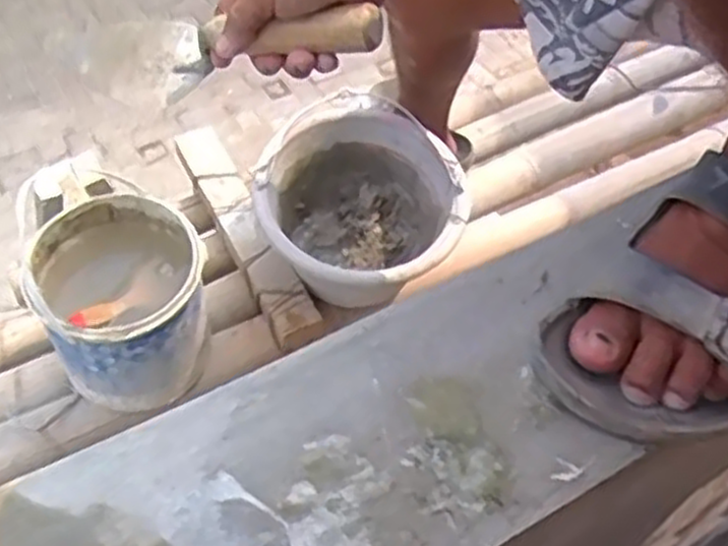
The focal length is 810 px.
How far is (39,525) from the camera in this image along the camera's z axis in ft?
1.166

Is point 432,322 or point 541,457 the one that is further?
point 432,322

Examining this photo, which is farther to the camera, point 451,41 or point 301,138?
point 301,138

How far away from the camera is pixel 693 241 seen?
0.418 m

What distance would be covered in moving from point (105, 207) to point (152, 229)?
56 millimetres

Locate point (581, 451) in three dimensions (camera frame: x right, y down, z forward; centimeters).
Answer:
(10.3, 8.5, 39.6)

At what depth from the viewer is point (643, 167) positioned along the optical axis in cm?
116.2

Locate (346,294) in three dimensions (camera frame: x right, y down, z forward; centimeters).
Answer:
(-2.3, 2.6, 99.1)

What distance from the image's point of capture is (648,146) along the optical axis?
117.8 centimetres

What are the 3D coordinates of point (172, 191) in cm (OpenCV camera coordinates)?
(-68.6, -29.0, 284.8)

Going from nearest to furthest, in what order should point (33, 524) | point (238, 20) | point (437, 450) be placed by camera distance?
1. point (33, 524)
2. point (437, 450)
3. point (238, 20)

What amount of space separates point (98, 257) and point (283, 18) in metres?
0.467

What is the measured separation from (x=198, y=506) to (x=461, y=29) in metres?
0.555

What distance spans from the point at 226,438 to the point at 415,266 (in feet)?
1.706

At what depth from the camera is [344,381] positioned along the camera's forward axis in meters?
0.411

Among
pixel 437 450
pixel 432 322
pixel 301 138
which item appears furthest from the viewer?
pixel 301 138

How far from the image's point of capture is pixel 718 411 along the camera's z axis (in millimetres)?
399

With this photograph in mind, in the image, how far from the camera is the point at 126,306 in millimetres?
836

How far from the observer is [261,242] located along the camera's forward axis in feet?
3.336

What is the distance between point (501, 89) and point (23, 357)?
780 millimetres

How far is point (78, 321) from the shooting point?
80.3 centimetres

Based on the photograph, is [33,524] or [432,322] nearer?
[33,524]

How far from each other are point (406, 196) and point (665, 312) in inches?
24.88
